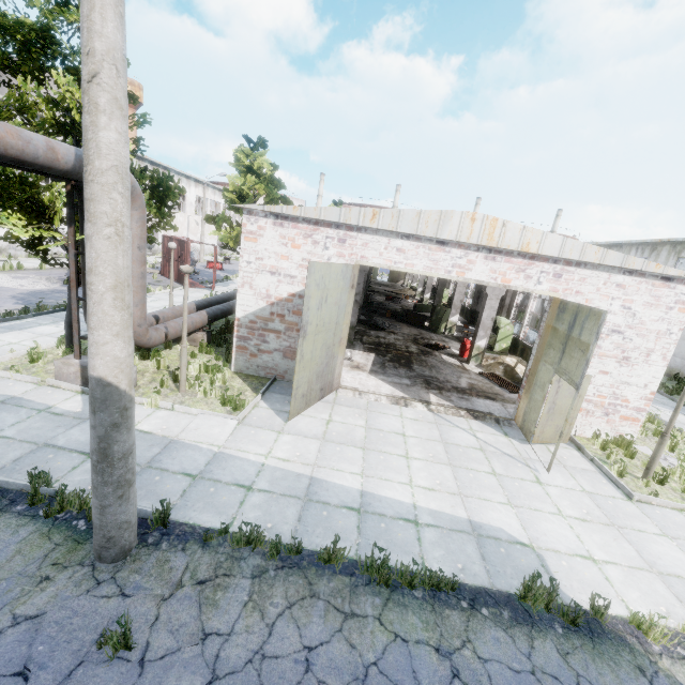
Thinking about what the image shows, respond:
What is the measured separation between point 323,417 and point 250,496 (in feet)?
11.0

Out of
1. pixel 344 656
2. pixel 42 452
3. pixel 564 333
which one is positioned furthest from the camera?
pixel 564 333

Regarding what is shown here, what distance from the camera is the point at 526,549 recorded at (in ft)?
18.9

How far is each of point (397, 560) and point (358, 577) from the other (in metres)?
0.60

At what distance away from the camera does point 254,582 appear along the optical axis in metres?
4.49

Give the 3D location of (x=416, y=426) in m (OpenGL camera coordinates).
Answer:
(2.04, -2.31, -9.40)

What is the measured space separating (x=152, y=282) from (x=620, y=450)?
2656 centimetres

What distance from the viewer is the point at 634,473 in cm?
878

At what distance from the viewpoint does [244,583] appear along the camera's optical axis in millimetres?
4453

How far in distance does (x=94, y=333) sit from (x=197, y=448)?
13.3 feet

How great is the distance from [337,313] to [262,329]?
8.94 feet

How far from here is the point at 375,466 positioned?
736 cm

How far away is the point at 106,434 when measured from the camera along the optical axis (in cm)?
393

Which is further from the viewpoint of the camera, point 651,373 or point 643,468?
point 651,373

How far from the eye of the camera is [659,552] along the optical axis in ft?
20.3

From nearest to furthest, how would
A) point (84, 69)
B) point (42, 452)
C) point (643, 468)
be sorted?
1. point (84, 69)
2. point (42, 452)
3. point (643, 468)

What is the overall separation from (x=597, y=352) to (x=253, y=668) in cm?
1077

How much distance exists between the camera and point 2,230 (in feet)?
76.0

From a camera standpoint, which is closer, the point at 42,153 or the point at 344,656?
the point at 344,656

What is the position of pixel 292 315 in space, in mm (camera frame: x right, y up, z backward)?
(-1514, 830, -10422)

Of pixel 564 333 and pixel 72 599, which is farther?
pixel 564 333

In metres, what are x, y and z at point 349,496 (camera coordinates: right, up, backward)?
(0.13, -2.84, -6.34)

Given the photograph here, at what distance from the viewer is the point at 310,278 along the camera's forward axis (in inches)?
299
